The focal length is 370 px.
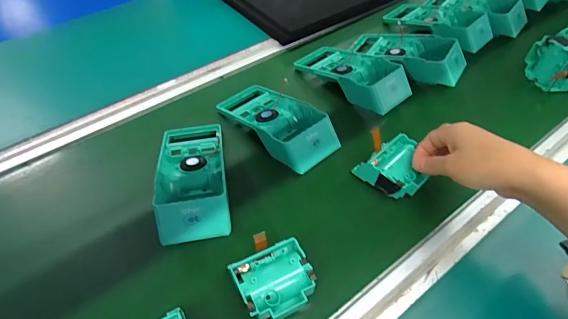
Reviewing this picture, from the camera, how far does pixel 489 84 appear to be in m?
0.637

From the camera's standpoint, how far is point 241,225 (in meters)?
0.434

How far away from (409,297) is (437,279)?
4.1 cm

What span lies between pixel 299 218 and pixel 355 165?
113mm

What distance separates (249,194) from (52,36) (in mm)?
863

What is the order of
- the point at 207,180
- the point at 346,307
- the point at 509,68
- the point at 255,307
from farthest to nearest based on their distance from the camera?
the point at 509,68 → the point at 207,180 → the point at 346,307 → the point at 255,307

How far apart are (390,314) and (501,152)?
0.193m

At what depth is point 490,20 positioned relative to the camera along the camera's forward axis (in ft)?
2.149

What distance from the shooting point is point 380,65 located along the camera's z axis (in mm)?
597

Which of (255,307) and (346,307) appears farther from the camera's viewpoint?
(346,307)

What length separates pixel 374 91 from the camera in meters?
0.531

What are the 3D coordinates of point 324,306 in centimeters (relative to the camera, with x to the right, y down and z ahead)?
(4.3, 15.6, 39.1)

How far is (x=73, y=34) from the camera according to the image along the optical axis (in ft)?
3.315

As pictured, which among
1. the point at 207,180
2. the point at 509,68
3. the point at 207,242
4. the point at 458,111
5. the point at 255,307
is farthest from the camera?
the point at 509,68

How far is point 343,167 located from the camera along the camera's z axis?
19.71 inches

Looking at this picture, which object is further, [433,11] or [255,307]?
[433,11]

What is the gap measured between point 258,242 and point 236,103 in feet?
0.857

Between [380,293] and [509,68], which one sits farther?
[509,68]

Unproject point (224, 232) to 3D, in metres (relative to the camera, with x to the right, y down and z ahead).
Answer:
(-0.065, 0.081, 0.409)

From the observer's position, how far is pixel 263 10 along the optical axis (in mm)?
707

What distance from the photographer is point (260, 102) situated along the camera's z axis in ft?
1.838

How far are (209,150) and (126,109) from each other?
175 mm

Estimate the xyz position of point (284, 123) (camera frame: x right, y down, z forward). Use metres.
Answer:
(0.001, -0.052, 0.533)
